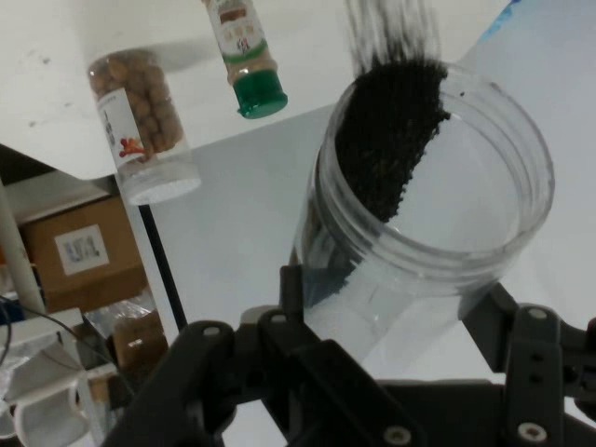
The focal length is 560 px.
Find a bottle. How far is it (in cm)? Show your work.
Pixel: (251, 65)
Edges: (224, 61), (267, 48)
Apparent span = sqrt((267 - 224)**2 + (61 - 48)**2) = 45 px
Physical span ~ 3.2 cm
Depth = focal length * physical span / apparent span = 560 * 3.2 / 45 = 39.8 cm
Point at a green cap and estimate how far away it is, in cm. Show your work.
Pixel: (262, 97)
Edges: (250, 73), (267, 116)
Apparent span = sqrt((267 - 250)**2 + (116 - 73)**2) = 46 px
Physical span ~ 3.3 cm
Depth = focal length * physical span / apparent span = 560 * 3.3 / 46 = 40.2 cm
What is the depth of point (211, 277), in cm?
111.2
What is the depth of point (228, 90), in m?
0.639
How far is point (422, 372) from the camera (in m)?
1.016
